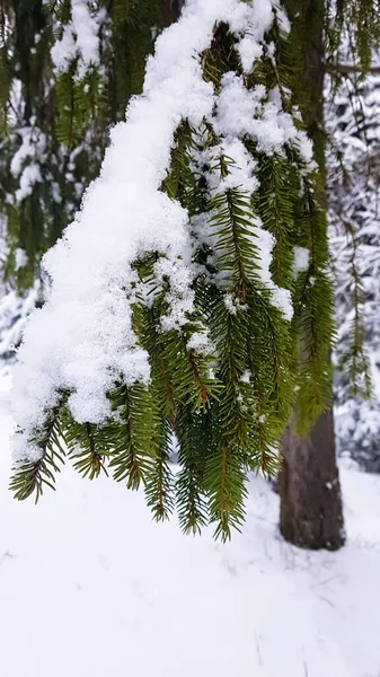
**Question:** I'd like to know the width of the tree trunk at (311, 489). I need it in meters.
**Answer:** 0.244m

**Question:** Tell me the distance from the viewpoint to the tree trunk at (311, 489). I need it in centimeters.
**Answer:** 259.9cm

